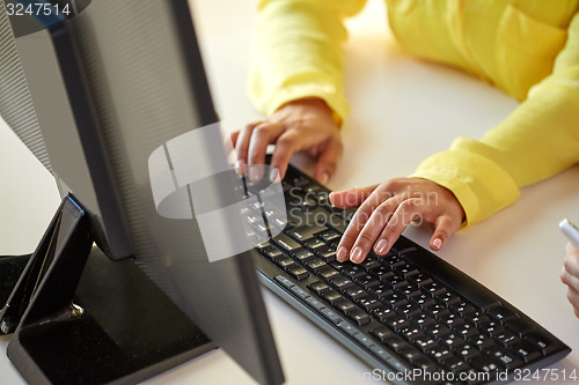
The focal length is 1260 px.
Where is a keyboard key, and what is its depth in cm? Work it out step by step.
Position in the image: (306, 231)
Opposite edges: (288, 235), (327, 228)
Size in the image = √((327 - 288)² + (235 - 228)²) = 40 px
Real size ≈ 2.6 cm
Distance from the camera = focal length × real size / size in the image = 1260 × 2.6 / 40 = 81.9 cm
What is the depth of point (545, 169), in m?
0.95
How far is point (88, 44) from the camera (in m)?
0.66
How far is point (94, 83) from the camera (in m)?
0.67
